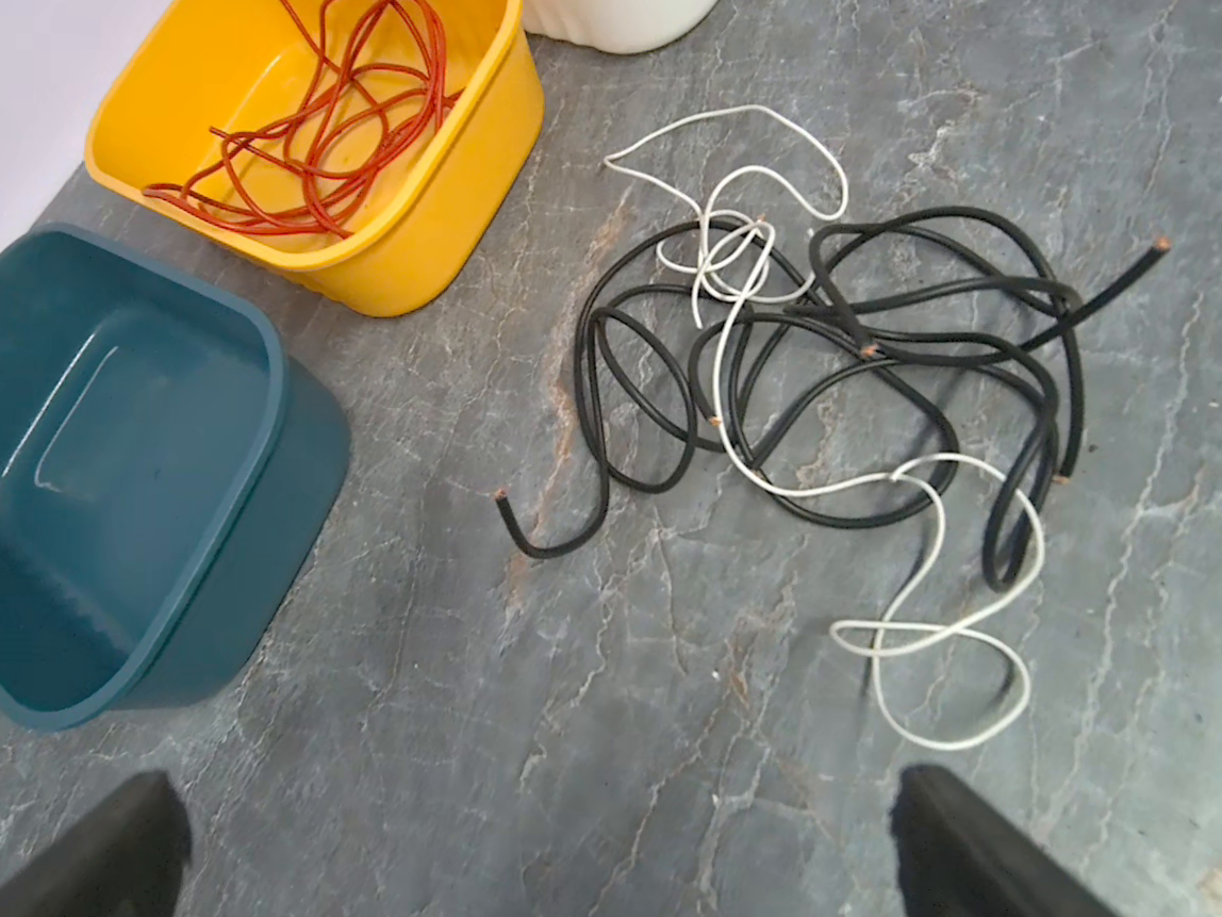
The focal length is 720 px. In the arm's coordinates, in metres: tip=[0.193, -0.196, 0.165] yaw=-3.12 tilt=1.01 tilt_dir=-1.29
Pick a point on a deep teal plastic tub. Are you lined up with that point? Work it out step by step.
Deep teal plastic tub: pixel (109, 454)
Where the gripper would land if lowered straight down: (707, 817)
Offset right in the picture ≈ -0.295 m
Offset up in the picture ≈ 0.164 m
Picture right, in the arm's axes = (cos(yaw), sin(yaw)) = (cos(-3.12), sin(-3.12)) = (-1.000, -0.022)
Picture up, in the arm's axes = (-sin(yaw), cos(yaw)) = (0.022, -1.000)
Move = offset right · picture right + offset up · picture up = -0.295 · (-1.000, -0.022) + 0.164 · (0.022, -1.000) = (0.299, -0.158) m
New position = tip + move = (0.193, -0.196) + (0.299, -0.158) = (0.492, -0.354) m
Length of the move = √(0.299² + (-0.158)²) = 0.338 m
Lined up (within 0.02 m)? 0.338 ≥ 0.02, so no
